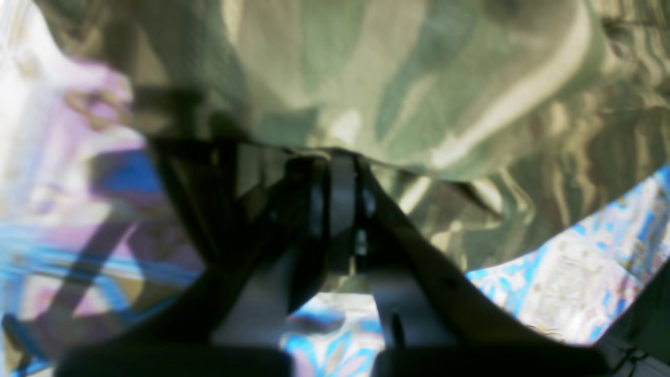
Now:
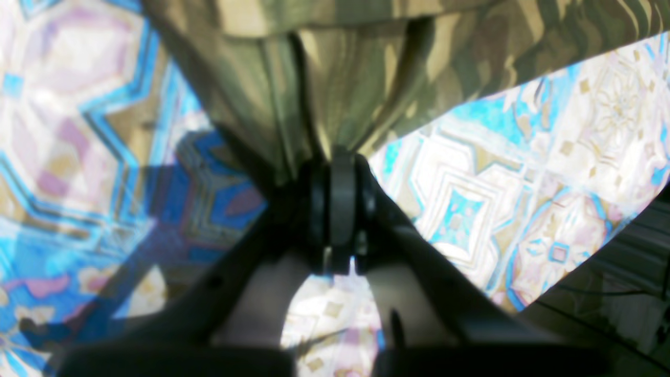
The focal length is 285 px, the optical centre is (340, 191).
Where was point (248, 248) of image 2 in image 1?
on the gripper
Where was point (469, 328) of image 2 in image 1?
on the gripper
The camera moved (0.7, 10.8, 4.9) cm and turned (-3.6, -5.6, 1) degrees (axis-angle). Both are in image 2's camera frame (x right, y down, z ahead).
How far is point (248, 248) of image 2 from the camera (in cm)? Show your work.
In image 1: it moves with the camera, so can't triangulate
Depth by eye ≈ 7.2 cm
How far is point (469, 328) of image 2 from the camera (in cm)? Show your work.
In image 1: it moves with the camera, so can't triangulate
Depth by eye ≈ 5.3 cm
